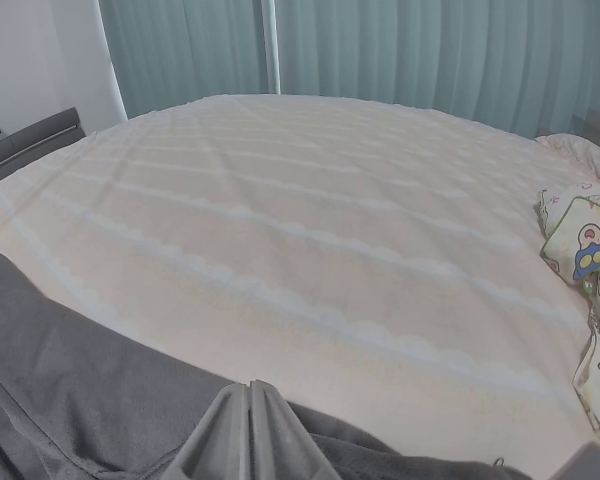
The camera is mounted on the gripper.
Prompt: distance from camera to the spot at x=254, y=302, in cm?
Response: 16.0 cm from the camera.

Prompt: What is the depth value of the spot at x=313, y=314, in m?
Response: 0.156 m or so.

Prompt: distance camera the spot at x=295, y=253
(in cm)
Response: Its depth is about 20.0 cm.

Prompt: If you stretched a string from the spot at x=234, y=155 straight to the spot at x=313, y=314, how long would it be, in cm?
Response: roughly 30.8 cm

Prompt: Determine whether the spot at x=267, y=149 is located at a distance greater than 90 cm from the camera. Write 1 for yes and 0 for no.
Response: 0

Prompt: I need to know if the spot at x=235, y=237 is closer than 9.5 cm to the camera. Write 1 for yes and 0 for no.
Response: 0

